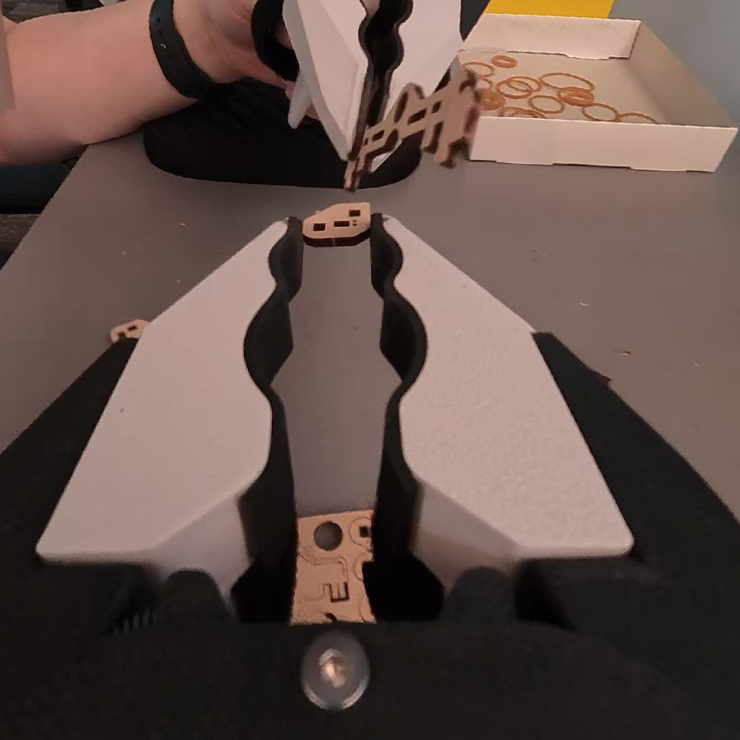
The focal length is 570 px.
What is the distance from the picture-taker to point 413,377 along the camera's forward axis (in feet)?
0.310

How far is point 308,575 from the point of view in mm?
209

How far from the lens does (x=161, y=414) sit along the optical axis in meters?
0.081

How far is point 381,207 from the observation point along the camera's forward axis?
1.107ft

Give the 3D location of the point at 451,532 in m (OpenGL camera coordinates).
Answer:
(0.009, -0.018, -0.073)

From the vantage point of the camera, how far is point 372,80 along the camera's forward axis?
0.156 meters

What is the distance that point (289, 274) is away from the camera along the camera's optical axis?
0.121 meters

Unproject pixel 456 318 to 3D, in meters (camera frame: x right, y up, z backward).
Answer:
(0.014, 0.010, -0.099)

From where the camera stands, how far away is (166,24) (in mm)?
292

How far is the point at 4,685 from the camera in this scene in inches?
2.24

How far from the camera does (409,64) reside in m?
0.164

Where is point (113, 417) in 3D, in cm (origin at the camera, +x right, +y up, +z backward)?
(-3.6, -0.6, -8.1)
